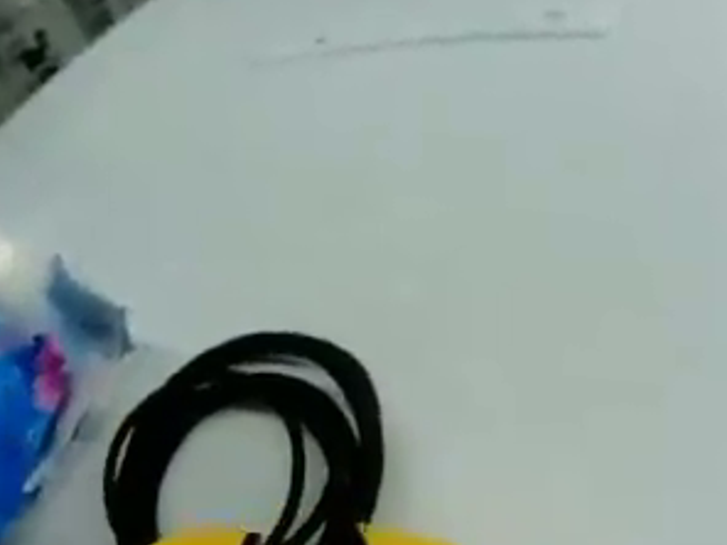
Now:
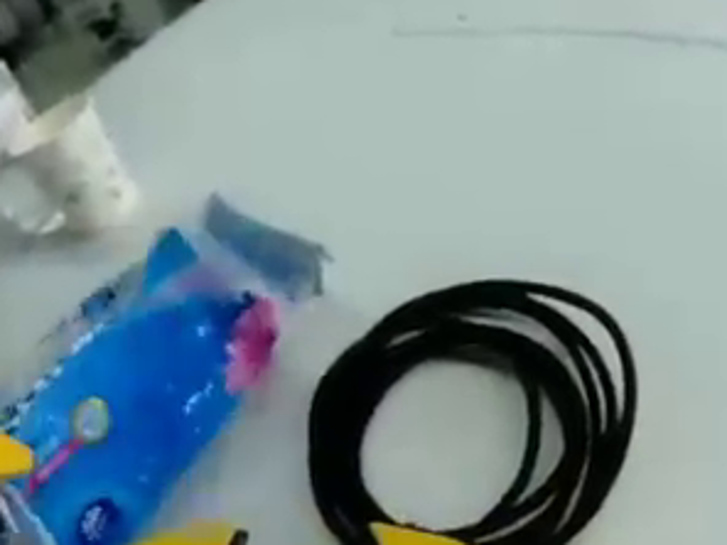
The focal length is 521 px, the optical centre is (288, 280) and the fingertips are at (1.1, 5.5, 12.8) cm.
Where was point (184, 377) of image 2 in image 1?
[12, 433]
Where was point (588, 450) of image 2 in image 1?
[345, 484]
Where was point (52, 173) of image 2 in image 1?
out of view
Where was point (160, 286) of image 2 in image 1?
out of view
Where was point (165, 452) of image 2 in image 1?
[7, 496]
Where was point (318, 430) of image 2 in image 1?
[113, 477]
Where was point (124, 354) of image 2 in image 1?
out of view
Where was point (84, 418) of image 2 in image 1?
out of view
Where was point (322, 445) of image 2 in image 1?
[116, 490]
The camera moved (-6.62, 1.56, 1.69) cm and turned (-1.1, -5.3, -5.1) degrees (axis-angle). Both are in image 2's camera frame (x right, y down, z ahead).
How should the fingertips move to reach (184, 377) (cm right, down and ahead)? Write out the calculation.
Same point in image 1: (12, 433)
Lens distortion: too large to triangulate
Estimated depth ≈ 19.1 cm
Right of the camera ≈ -3.9 cm
Down from the camera ≈ 3.7 cm
From the fingertips = (right, down, depth) − fingertips = (-3.9, 3.7, 19.1) − (1.1, 5.5, 12.8) = (-5.0, -1.8, 6.3) cm
Between the fingers? no
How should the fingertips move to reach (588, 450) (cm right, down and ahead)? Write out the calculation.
Same point in image 1: (345, 484)
Lens distortion: too large to triangulate
Estimated depth ≈ 13.4 cm
Right of the camera ≈ 9.1 cm
Down from the camera ≈ 5.2 cm
From the fingertips = (right, down, depth) − fingertips = (9.1, 5.2, 13.4) − (1.1, 5.5, 12.8) = (8.0, -0.3, 0.6) cm
Between the fingers? no
